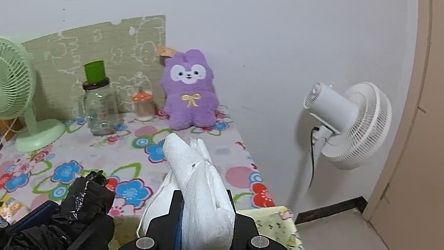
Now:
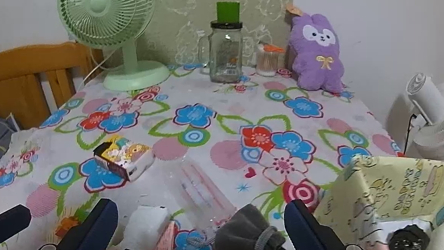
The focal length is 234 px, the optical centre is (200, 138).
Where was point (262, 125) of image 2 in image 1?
[113, 176]
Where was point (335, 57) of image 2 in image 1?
[204, 92]
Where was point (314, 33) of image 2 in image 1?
[181, 72]
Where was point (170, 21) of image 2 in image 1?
[62, 81]
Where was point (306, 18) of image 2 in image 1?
[177, 57]
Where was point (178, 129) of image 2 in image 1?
[51, 186]
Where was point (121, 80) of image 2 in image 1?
[26, 141]
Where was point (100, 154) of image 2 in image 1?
out of view
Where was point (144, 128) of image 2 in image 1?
[31, 187]
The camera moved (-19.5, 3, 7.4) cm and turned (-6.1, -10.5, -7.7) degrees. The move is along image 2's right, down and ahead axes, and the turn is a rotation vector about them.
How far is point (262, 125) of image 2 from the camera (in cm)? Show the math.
Match in image 1: (113, 176)
Lens distortion: too large to triangulate
Estimated depth ≈ 38.1 cm
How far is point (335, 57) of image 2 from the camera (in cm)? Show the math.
Match in image 1: (204, 92)
Lens distortion: too large to triangulate
Estimated depth ≈ 47.1 cm
